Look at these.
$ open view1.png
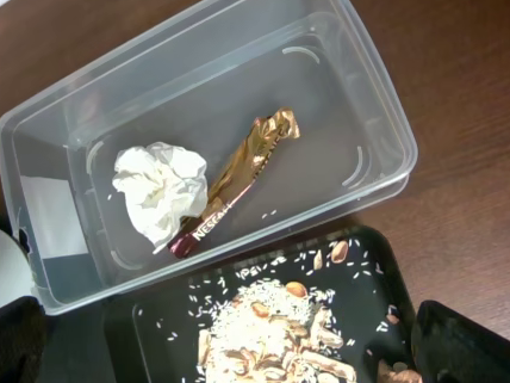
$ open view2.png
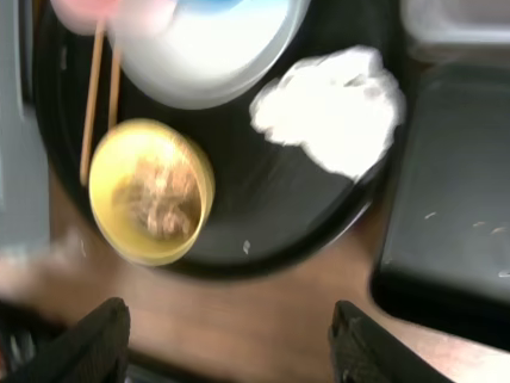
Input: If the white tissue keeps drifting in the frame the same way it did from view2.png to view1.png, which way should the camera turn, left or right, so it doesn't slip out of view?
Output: Left.
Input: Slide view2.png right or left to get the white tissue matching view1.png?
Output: Left.
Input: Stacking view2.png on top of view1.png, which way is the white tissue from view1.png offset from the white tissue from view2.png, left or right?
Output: Left.
